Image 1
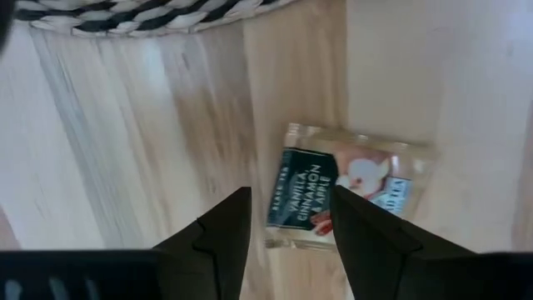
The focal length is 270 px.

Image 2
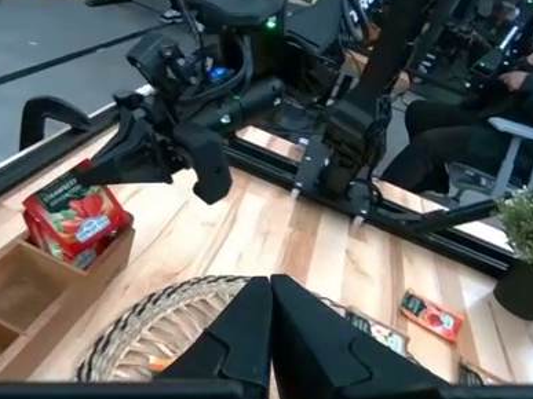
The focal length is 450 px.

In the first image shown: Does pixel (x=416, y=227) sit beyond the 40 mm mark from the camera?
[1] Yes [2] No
1
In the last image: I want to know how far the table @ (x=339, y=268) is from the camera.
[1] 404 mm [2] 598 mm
2
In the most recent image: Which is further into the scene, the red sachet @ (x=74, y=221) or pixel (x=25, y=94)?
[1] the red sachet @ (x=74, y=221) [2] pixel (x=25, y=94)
2
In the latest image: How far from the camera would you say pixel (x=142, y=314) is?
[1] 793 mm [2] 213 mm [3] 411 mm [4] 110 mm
3
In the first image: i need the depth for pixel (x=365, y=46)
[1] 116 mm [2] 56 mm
1
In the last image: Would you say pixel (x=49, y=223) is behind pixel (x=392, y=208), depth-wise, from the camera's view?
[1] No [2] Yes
1
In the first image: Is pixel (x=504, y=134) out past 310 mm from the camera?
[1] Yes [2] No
2
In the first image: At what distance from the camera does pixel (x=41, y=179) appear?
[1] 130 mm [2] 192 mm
1
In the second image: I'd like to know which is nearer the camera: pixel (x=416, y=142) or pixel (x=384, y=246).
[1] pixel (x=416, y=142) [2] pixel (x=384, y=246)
2
